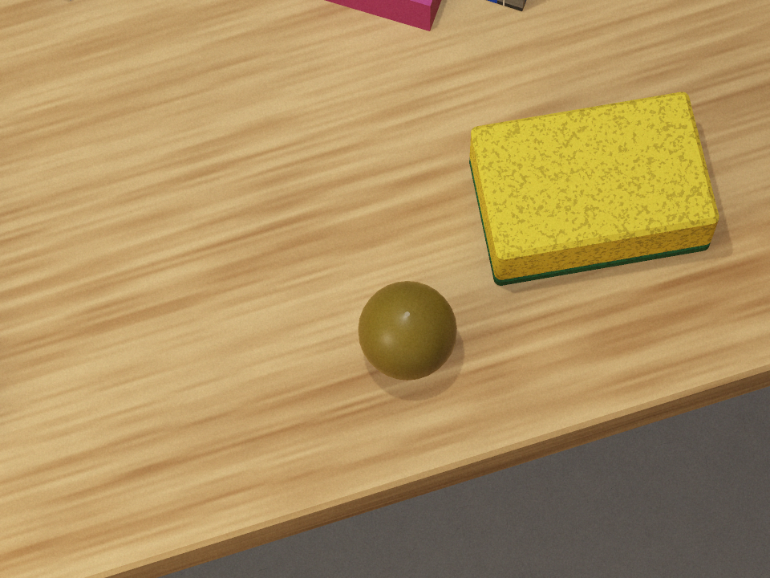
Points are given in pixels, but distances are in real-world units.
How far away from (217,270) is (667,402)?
194 millimetres

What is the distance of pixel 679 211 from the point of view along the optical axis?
0.845 metres

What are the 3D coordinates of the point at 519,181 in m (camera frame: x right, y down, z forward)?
(0.054, -0.043, 0.850)

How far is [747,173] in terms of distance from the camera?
2.908 feet

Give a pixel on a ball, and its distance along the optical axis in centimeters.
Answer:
[407,330], 82.3 centimeters

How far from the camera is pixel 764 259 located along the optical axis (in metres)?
0.873

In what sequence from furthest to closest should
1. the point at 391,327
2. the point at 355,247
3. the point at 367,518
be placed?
the point at 367,518, the point at 355,247, the point at 391,327

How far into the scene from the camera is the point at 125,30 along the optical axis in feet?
2.999

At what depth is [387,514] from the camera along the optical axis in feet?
5.296

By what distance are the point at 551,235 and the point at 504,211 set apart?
2.2cm

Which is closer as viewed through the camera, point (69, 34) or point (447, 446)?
point (447, 446)

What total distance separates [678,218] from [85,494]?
263 millimetres

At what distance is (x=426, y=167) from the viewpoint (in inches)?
35.02

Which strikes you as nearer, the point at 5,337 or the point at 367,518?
the point at 5,337

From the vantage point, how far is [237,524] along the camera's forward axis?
32.97 inches

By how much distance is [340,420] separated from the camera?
33.53 inches

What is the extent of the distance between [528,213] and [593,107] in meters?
0.055

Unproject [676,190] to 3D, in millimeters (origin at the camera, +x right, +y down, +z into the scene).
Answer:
(118, -40, 848)
